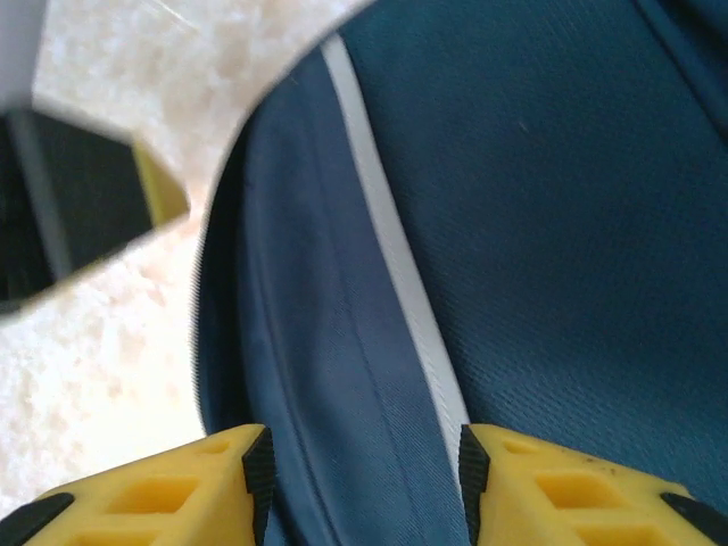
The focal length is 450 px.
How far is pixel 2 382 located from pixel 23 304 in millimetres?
501

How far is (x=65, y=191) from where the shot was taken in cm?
14.3

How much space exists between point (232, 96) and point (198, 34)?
0.286 feet

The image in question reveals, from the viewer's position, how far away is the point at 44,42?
21.75 inches

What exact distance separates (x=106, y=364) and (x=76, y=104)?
301mm

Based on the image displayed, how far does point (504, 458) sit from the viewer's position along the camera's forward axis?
74 mm

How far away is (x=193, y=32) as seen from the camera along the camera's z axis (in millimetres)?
414

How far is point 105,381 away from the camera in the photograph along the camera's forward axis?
0.422 m

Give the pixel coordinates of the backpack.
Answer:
(546, 206)

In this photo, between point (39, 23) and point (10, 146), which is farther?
point (39, 23)

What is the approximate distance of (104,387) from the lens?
16.60 inches

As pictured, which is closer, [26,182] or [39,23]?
[26,182]

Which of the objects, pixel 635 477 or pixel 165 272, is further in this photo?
pixel 165 272

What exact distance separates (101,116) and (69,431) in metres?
0.327

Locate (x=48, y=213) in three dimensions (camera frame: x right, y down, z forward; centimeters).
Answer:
(-10.0, -2.0, 14.0)

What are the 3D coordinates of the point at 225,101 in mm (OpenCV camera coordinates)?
(-119, -152, 383)

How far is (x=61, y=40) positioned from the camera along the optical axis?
53.2 cm

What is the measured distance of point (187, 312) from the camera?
37.9 centimetres
